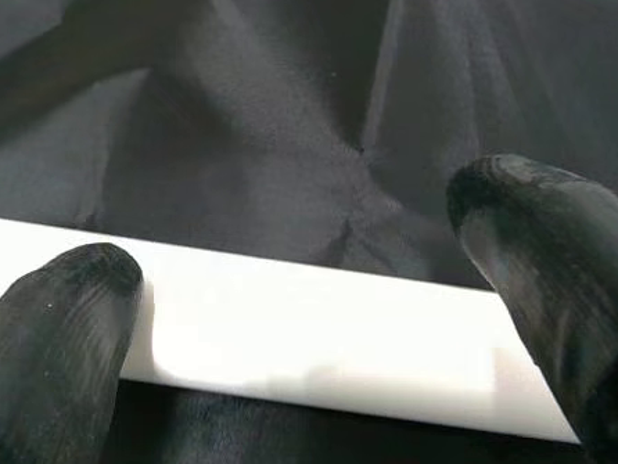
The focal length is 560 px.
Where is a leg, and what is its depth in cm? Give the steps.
Pixel: (257, 338)
Opposite edges: (178, 385), (199, 250)
Span in the image = √((199 − 178)² + (385 − 250)²) = 137 px
Physical span ≈ 2.7 cm
Distance from the camera = focal length × physical span / span in the image = 560 × 2.7 / 137 = 11.0 cm
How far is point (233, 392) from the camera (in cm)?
11.0
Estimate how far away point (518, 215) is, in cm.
8.0
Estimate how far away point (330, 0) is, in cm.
19.1
